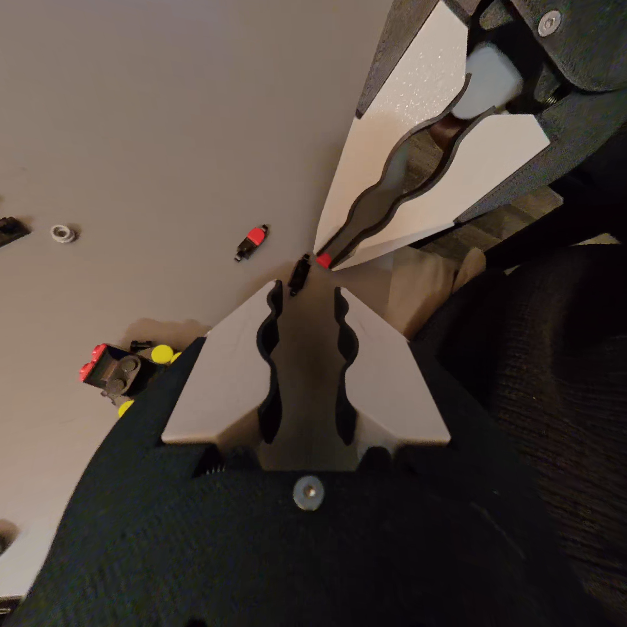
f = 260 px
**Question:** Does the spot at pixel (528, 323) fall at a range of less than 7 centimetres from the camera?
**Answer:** nope

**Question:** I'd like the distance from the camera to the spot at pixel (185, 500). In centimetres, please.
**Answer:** about 4.9 centimetres

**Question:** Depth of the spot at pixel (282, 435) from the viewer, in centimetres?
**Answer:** about 14.4 centimetres

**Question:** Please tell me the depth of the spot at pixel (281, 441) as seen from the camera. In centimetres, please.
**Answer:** about 14.3 centimetres

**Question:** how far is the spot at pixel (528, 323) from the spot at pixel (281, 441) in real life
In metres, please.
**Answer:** about 0.172 metres

